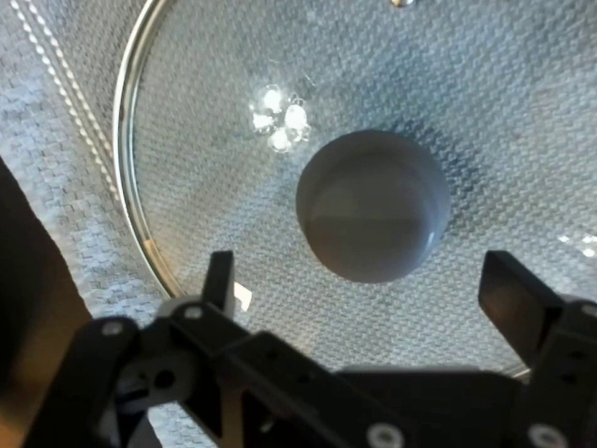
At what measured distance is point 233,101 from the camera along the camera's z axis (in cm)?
22.8

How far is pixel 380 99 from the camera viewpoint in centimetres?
22.0

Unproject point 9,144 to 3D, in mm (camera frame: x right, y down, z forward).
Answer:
(-163, -45, 249)

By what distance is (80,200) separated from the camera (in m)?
0.258

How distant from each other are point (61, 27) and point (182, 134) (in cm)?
7.7

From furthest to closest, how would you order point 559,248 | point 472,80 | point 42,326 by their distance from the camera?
point 42,326 > point 559,248 > point 472,80

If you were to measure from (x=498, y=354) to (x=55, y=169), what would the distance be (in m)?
0.273

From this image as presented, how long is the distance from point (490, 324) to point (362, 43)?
0.165 metres

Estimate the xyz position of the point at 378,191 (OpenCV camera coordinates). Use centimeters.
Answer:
(3.1, -1.3, 17.8)

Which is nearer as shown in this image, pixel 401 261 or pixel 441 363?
pixel 401 261

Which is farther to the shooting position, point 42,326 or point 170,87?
point 42,326

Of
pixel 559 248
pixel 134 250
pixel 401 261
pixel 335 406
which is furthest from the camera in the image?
pixel 134 250

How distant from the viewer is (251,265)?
0.263 meters

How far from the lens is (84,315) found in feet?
0.974

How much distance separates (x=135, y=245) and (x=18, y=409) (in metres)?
0.193

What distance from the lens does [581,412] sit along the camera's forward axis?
77 millimetres

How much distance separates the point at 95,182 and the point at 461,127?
196mm

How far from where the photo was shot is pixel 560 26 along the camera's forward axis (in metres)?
0.200

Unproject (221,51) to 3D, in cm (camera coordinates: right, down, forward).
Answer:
(-3.7, -8.3, 21.9)

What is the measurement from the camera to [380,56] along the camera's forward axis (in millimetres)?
213

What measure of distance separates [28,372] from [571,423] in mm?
357

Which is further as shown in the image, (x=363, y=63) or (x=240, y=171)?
(x=240, y=171)

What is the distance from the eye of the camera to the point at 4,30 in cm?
22.4
